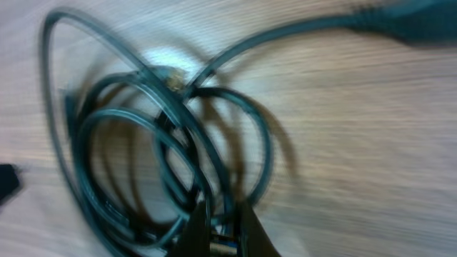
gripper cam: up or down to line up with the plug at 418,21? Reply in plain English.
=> Judging by the wrist camera, the tool tip reaches alignment with the plug at 418,21 by moving up.
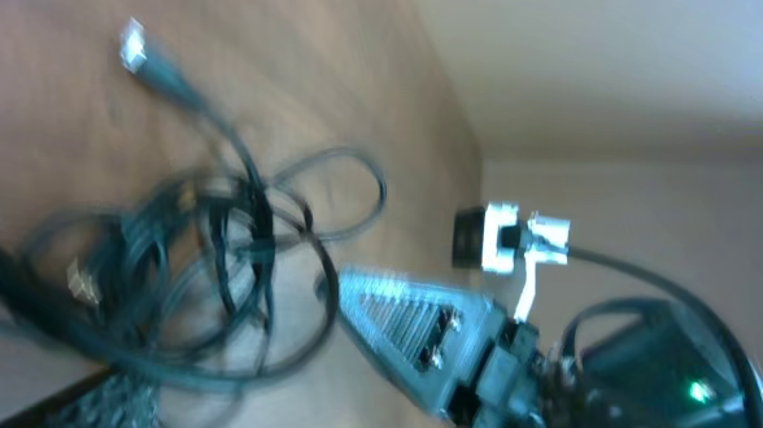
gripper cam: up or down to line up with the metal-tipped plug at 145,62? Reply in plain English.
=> Judging by the wrist camera, the tool tip reaches alignment with the metal-tipped plug at 145,62 by moving up.
